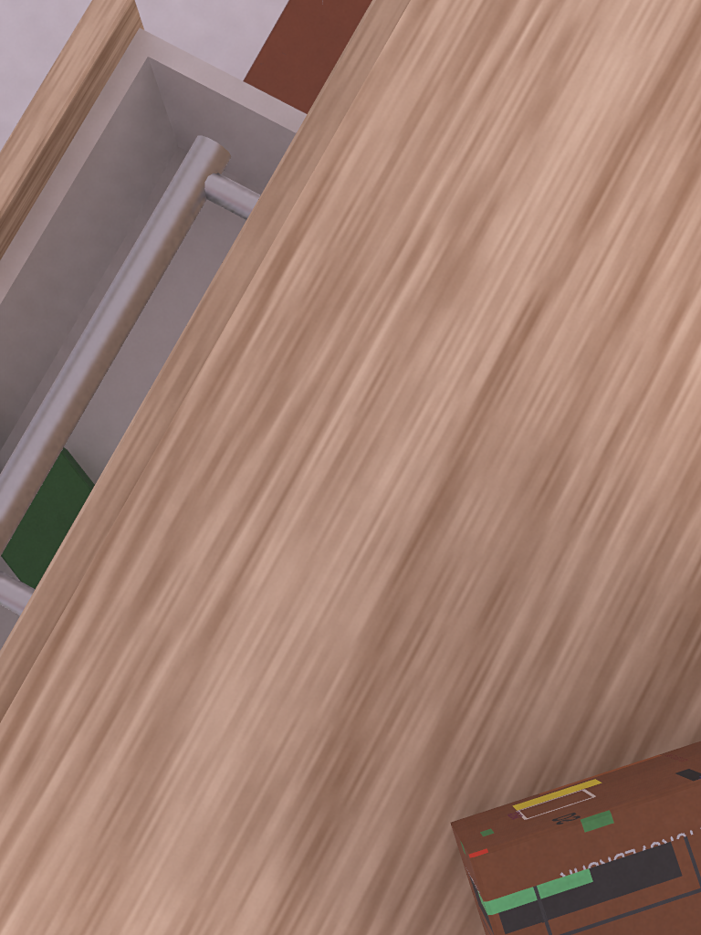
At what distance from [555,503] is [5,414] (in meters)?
0.29

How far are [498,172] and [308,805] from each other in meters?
0.14

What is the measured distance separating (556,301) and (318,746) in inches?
4.21

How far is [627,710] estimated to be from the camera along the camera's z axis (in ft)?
0.85

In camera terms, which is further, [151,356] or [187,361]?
[151,356]

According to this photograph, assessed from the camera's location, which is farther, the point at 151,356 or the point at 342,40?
the point at 342,40

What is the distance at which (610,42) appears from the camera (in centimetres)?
27.8

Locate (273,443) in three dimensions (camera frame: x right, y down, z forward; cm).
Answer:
(-1.6, -0.5, 26.5)

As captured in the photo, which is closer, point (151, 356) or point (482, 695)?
point (482, 695)

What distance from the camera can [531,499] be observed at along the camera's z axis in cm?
26.4

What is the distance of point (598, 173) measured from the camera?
27.4 centimetres

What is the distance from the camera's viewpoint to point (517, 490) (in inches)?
10.40

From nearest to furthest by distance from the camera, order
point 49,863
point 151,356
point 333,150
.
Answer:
1. point 49,863
2. point 333,150
3. point 151,356

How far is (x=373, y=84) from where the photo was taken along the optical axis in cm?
27.6

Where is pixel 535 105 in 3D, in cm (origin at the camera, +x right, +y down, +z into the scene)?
(4.1, -8.0, 27.6)

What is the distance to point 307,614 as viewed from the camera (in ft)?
0.85

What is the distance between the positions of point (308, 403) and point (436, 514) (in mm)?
36

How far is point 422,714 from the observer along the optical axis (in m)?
0.26

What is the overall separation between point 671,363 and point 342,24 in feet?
2.48

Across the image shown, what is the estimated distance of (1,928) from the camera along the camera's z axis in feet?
0.83

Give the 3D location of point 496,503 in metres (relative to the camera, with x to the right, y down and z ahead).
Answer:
(0.031, 0.008, 0.264)

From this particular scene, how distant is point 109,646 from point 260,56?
2.534 ft

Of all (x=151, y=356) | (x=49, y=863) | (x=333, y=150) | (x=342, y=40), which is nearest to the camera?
(x=49, y=863)
